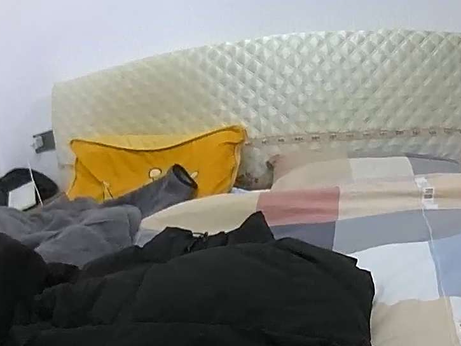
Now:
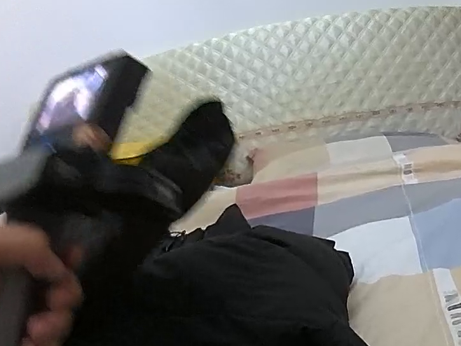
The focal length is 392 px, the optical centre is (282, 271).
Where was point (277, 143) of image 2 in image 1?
[299, 152]
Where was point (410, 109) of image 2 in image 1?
[433, 133]
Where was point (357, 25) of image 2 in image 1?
[390, 43]
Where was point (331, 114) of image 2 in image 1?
[355, 129]
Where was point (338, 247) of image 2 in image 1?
[360, 265]
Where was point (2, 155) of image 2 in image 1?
[20, 133]
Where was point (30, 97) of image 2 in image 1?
[55, 77]
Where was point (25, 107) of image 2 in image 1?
[49, 86]
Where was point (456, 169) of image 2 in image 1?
out of view
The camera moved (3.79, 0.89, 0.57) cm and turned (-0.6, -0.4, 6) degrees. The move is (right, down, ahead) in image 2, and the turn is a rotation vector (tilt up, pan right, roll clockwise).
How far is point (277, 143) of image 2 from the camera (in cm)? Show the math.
Same point in image 1: (299, 152)
Lens distortion: too large to triangulate
Depth ≈ 117.2 cm
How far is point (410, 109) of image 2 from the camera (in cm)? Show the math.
Same point in image 1: (433, 133)
Lens distortion: too large to triangulate
Depth ≈ 113.5 cm
